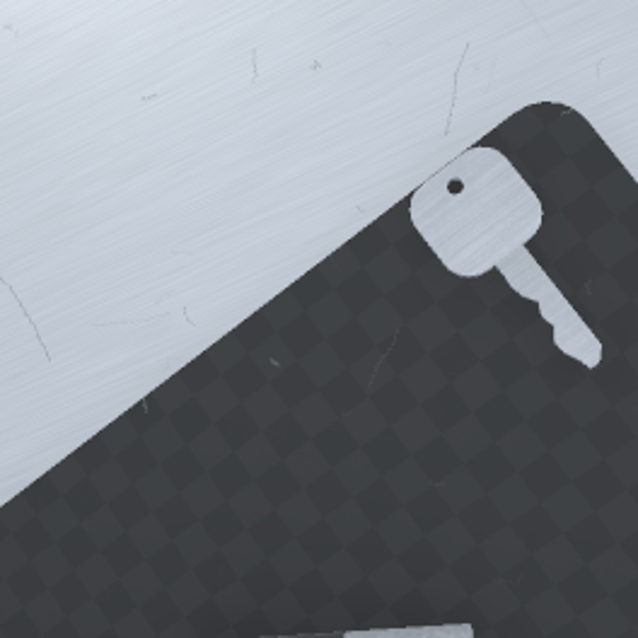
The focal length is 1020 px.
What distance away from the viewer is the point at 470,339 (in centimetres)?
25.3

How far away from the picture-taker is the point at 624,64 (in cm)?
25.7

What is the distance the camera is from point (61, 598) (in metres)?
0.259

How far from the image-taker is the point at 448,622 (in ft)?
0.810

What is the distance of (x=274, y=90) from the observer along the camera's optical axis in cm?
26.7

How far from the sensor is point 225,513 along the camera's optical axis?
25.6 centimetres

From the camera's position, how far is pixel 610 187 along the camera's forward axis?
252mm

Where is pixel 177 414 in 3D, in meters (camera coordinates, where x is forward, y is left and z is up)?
(0.260, 0.037, -0.025)

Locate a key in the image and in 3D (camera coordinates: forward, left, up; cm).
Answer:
(496,238), at (25.1, -4.2, 1.9)

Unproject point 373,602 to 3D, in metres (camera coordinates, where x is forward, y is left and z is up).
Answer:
(0.249, -0.014, -0.071)

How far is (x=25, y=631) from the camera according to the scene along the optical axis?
0.260 m
